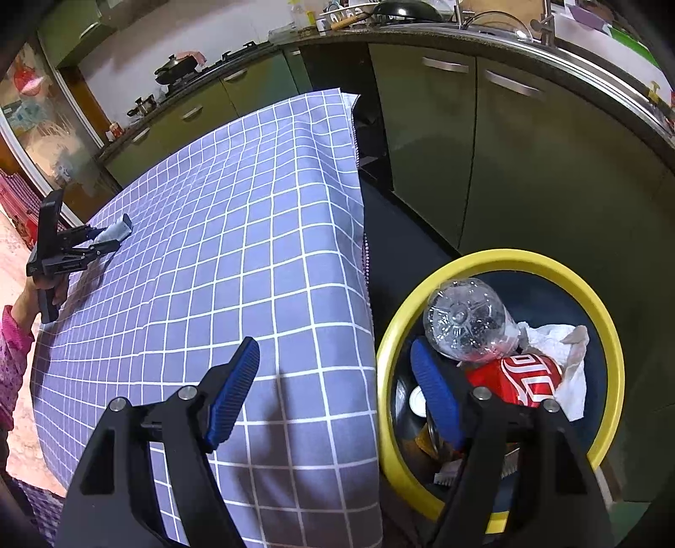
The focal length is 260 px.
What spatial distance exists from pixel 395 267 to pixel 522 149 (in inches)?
25.93

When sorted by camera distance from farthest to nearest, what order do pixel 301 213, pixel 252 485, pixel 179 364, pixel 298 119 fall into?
pixel 298 119
pixel 301 213
pixel 179 364
pixel 252 485

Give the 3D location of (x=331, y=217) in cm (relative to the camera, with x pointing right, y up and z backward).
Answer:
(-0.3, 4.8, -20.6)

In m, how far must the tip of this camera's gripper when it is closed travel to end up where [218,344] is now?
0.09

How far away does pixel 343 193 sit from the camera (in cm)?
24.7

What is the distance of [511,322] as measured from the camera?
16.5cm

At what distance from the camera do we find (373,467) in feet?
0.36

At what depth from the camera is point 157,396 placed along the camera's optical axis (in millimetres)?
153

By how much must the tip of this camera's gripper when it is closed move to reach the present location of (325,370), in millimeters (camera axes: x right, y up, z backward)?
(-6, -16, -9)

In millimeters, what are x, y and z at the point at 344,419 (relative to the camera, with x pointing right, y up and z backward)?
(5, -75, -122)

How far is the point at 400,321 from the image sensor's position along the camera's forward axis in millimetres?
187

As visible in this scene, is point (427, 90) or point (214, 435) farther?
point (427, 90)

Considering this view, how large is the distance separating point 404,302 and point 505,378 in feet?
0.35

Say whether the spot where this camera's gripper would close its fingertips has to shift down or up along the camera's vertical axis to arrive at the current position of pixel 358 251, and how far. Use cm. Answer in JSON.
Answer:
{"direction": "up", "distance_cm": 5.8}

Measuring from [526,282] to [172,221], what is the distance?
0.40 m

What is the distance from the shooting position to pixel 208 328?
0.17m

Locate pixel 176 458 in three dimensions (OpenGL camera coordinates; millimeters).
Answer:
(-40, -46, -45)

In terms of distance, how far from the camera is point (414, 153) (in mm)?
758

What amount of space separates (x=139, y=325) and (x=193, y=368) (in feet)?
0.32

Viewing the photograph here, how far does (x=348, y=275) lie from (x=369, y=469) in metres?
0.13

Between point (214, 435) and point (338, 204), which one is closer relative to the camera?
point (214, 435)

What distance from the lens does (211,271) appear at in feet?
0.68

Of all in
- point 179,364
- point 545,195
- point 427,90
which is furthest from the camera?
point 427,90

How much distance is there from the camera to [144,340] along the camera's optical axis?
185mm

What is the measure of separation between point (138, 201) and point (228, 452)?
0.45 metres

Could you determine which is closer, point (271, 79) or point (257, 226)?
point (257, 226)

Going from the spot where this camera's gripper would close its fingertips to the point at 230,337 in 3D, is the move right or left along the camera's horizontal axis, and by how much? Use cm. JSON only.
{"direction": "left", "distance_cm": 7.3}
